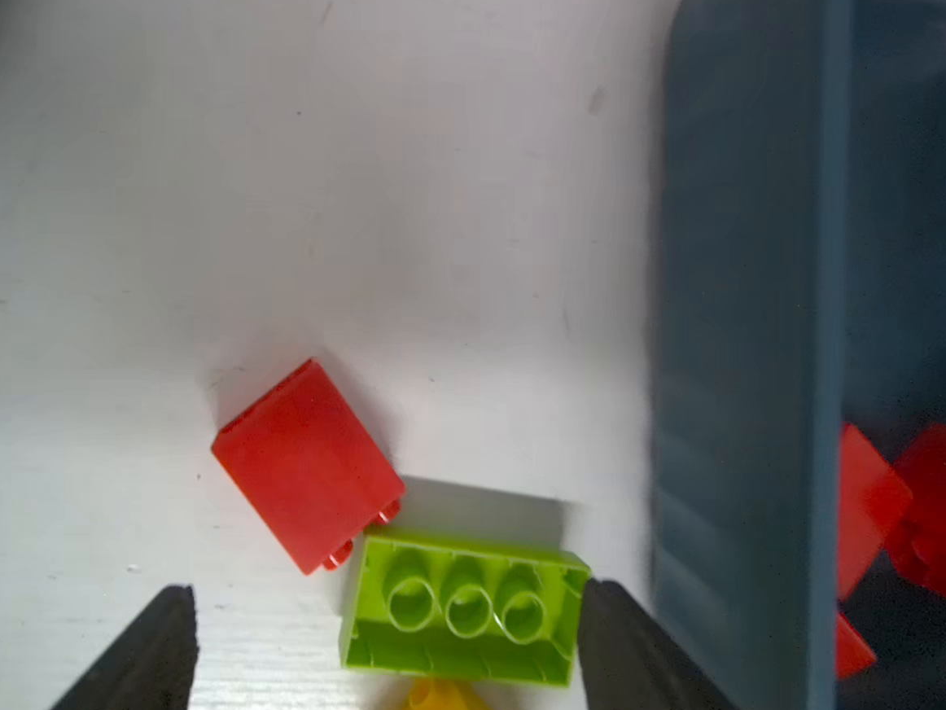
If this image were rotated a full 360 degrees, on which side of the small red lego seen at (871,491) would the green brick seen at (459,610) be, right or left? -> left
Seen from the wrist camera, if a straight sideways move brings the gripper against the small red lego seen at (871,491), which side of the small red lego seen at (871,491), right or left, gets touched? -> left
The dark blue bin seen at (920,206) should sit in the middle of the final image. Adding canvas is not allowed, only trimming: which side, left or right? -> left
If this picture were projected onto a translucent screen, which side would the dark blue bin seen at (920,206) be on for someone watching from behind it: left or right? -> left
